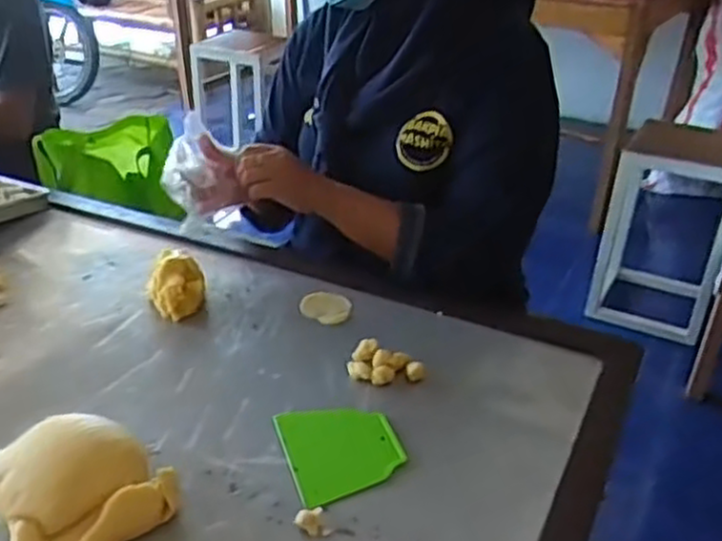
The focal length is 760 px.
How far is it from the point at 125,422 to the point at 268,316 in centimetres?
22.5

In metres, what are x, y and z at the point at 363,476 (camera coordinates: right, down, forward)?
(0.003, 0.184, 0.671)

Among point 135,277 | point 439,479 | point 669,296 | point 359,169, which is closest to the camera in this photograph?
point 439,479

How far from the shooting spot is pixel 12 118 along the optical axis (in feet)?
4.775

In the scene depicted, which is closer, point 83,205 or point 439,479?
point 439,479

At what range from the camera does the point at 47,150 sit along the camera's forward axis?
1387 millimetres

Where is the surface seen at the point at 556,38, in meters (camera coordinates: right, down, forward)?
(0.635, -0.753, 2.544)

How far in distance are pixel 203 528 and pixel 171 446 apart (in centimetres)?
10.4

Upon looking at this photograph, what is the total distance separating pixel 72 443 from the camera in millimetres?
623

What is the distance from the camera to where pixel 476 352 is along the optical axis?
817 millimetres

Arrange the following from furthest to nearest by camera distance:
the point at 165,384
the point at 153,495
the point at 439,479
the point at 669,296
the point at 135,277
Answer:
the point at 669,296, the point at 135,277, the point at 165,384, the point at 439,479, the point at 153,495

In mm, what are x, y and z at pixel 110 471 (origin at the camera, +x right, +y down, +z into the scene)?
(-210, 168, 619)

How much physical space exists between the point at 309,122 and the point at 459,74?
248 millimetres

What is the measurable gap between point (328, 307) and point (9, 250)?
1.453ft

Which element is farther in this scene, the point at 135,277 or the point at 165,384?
the point at 135,277

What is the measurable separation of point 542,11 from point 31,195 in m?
1.976

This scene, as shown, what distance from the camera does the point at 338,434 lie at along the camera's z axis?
28.06 inches

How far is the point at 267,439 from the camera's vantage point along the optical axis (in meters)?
0.712

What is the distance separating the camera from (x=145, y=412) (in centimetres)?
73.8

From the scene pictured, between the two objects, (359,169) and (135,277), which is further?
(359,169)

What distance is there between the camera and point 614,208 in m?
2.173

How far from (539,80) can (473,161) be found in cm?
13.0

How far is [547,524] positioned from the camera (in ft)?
2.029
